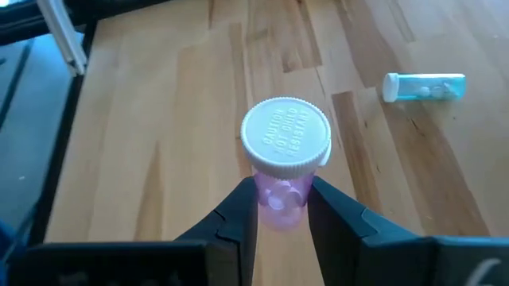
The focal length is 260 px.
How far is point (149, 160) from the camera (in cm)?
27.7
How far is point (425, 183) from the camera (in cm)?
21.1
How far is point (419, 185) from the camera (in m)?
0.21
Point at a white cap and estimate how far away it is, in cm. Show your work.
Location: (285, 128)
Edge pixels: (241, 138), (330, 138)
Size in the image = 330 − 241 = 89 px
Physical size ≈ 2.6 cm
Distance = focal length × physical size ÷ size in the image = 260 × 2.6 ÷ 89 = 7.6 cm
